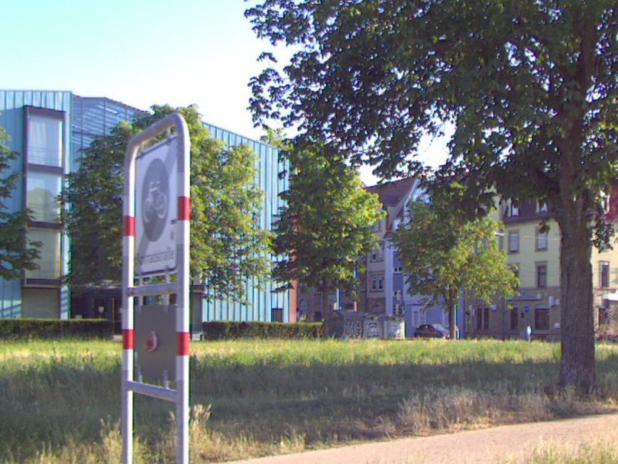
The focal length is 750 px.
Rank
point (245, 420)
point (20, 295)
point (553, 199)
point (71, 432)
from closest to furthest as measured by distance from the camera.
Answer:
point (71, 432) → point (245, 420) → point (553, 199) → point (20, 295)

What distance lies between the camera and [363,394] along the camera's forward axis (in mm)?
11396

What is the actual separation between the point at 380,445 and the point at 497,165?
6.85 meters

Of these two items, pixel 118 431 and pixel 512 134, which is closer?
pixel 118 431

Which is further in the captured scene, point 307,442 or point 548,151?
point 548,151

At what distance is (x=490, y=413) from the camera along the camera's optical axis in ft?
31.5

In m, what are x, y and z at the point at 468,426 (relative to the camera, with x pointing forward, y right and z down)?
(8.93, 1.94, 2.26)

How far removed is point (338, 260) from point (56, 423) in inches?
1260

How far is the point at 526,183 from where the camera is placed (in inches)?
548

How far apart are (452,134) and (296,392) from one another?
5.43 meters

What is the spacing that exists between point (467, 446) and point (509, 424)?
1.62m

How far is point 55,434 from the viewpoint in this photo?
7.21 metres

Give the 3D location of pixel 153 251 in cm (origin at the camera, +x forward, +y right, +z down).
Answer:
(362, -74, 9)

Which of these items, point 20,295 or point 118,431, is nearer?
point 118,431

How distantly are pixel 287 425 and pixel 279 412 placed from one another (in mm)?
682

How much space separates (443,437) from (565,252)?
16.3ft

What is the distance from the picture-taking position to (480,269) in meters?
40.6

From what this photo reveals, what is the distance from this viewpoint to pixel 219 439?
745 centimetres

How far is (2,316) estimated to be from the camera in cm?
3612

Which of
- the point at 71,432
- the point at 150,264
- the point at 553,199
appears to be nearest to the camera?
the point at 150,264

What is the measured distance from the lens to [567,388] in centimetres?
1121

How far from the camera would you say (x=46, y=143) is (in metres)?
45.5

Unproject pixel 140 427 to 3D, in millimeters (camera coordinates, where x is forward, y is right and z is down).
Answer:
(7724, -1762, 1962)
